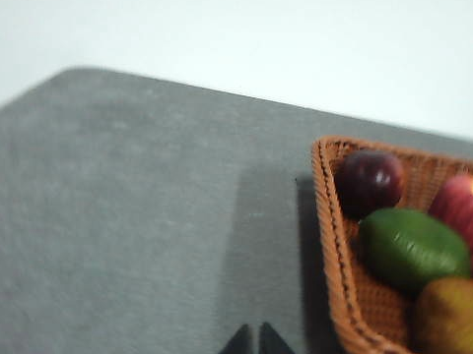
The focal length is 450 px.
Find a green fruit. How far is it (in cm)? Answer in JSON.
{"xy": [410, 249], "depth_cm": 30.8}
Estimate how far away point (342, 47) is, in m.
0.665
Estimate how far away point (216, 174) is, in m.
0.458
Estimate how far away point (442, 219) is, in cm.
35.2
